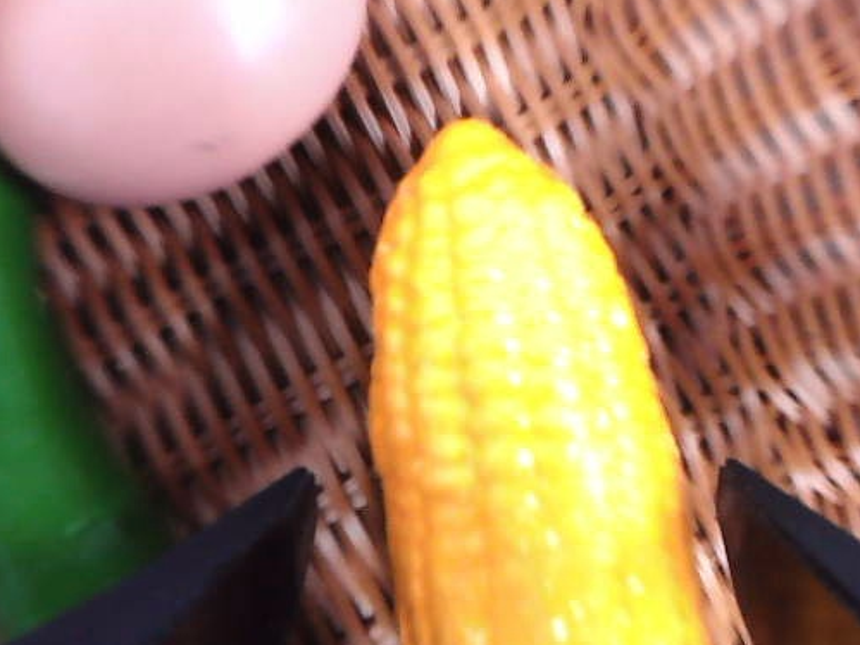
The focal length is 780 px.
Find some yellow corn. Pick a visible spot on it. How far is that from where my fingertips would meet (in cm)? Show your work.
Where the fingertips would meet: pixel (526, 485), depth ≈ 12.3 cm
Yellow corn: pixel (524, 454), depth ≈ 10.4 cm
Forward = object depth − fingertip depth = 10.4 − 12.3 = -1.9 cm
Right of the fingertips ≈ 0.0 cm
Down from the fingertips ≈ -0.9 cm
Straight-line distance = √(forward² + right² + down²) = √((-1.9)² + 0.0² + (-0.9)²) = 2.1 cm
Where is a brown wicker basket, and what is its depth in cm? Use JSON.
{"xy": [817, 194], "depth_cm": 13.2}
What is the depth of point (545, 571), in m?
0.103
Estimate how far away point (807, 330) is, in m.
0.144
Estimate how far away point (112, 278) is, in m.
0.141
